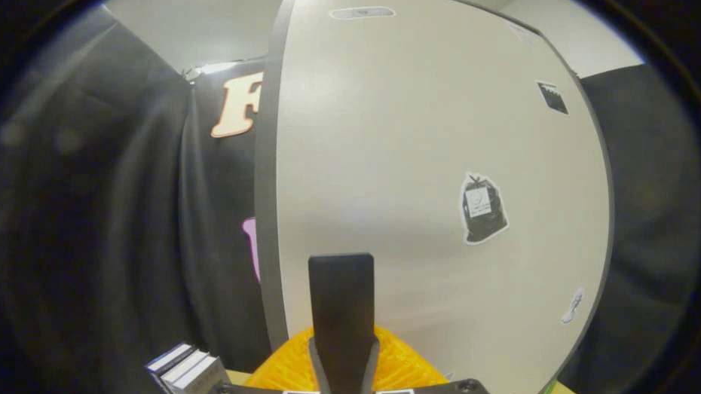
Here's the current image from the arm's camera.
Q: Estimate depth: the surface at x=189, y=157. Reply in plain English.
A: I'd say 69.1 centimetres.
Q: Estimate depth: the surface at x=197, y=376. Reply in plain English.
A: I'd say 26.8 centimetres.
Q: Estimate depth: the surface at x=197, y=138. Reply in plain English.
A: I'd say 70.6 centimetres.
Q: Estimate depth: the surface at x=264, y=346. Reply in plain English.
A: I'd say 57.9 centimetres.
